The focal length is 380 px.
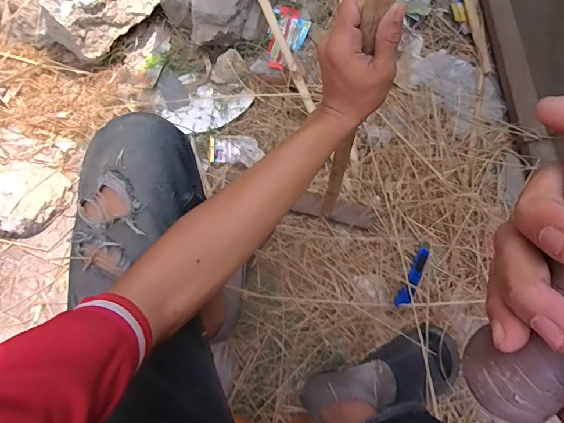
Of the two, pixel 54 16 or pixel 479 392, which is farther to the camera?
pixel 54 16

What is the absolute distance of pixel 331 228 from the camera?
0.89 metres

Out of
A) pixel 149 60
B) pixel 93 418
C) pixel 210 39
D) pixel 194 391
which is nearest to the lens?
pixel 93 418

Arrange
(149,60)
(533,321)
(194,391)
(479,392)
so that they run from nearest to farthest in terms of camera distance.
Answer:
(533,321) < (479,392) < (194,391) < (149,60)

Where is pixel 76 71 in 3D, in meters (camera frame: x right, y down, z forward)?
(-0.536, -0.368, 0.961)

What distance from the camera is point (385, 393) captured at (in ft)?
2.42

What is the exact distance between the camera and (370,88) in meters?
0.36

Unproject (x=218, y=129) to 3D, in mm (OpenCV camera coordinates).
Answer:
(-160, -208, 939)

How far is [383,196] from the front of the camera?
2.883 ft

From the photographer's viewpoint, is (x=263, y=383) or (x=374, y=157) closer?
(x=263, y=383)

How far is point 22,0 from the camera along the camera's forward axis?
975 mm

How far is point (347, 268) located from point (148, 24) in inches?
32.32

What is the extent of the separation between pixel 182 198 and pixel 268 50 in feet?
2.18

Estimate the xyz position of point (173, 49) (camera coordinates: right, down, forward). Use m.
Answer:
(-0.296, -0.447, 1.000)

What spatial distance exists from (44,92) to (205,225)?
2.849ft

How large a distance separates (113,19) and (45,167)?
1.283ft

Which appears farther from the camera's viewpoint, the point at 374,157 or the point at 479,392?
the point at 374,157

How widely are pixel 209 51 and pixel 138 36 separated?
0.655 ft

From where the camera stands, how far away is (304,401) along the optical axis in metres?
0.79

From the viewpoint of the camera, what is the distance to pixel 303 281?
33.53 inches

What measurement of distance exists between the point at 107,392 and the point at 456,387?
2.314 ft

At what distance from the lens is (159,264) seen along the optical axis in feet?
1.20

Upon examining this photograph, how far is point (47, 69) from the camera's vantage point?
0.97 metres
